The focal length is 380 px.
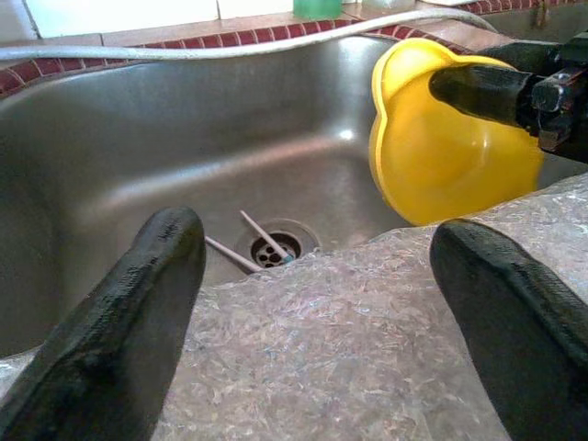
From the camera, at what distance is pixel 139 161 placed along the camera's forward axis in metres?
0.40

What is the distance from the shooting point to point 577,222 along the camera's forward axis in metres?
0.14

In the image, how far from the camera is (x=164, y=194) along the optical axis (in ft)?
1.36

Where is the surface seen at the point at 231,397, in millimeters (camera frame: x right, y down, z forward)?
(-16, 44, 92)

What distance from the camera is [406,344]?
101 millimetres

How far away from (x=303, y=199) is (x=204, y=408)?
34.8 centimetres

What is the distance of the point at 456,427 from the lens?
0.09m

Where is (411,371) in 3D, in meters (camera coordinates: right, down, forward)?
(0.030, 0.039, 0.096)

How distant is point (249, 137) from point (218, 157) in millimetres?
45

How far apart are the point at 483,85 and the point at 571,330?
0.17 meters

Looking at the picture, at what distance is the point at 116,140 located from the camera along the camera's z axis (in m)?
0.37

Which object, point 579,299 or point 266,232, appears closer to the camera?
point 579,299

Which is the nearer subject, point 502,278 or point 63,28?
point 502,278

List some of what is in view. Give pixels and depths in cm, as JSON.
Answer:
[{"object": "bowl", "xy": [450, 156], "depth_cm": 24.0}, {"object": "drain", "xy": [267, 259], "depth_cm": 36.7}]

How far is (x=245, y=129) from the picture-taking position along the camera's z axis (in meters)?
0.43

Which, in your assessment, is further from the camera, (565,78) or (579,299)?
(565,78)

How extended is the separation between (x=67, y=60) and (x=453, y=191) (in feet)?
1.13

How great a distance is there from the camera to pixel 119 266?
72 mm
